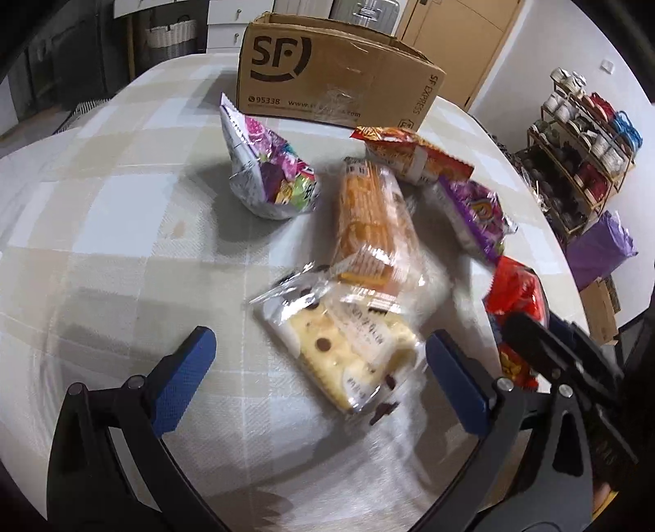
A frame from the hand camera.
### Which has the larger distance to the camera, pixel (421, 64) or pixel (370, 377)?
pixel (421, 64)

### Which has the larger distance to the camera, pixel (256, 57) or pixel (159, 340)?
pixel (256, 57)

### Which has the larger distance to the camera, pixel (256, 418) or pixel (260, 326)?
pixel (260, 326)

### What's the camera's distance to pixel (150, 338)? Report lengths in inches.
4.5 inches

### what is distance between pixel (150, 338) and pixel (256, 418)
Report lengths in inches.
2.9 inches

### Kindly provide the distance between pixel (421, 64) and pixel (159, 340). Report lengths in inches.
12.9 inches

